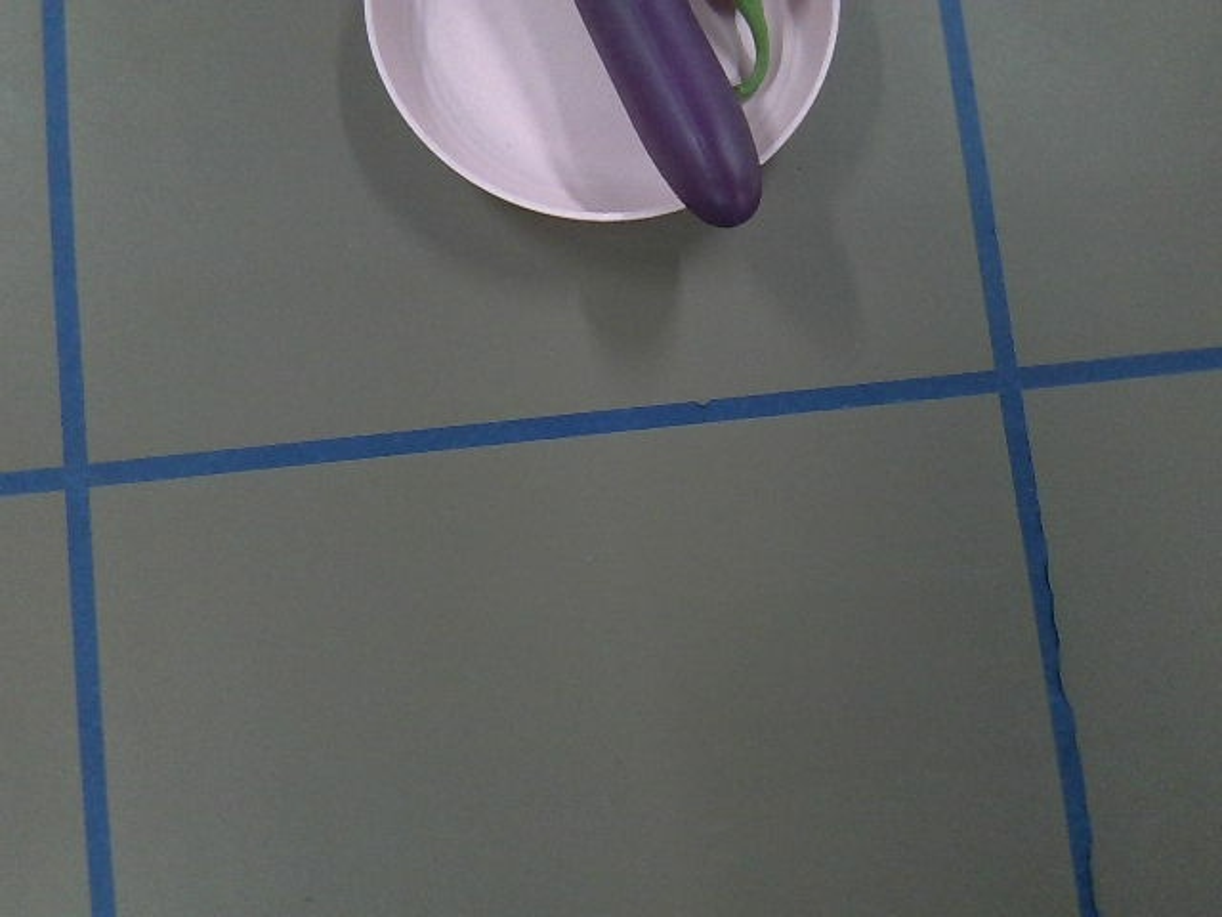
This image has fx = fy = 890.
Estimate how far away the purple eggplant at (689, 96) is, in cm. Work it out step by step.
Real span ≈ 3.8 cm
Endpoints: (635, 123), (724, 79)
Apparent span = √((724 − 635)² + (123 − 79)²) = 99 px
Distance from the camera = focal length × real span ÷ apparent span = 890 × 3.8 ÷ 99 = 34.2 cm
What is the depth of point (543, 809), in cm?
37.1
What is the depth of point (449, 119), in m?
0.383
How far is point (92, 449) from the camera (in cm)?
38.1
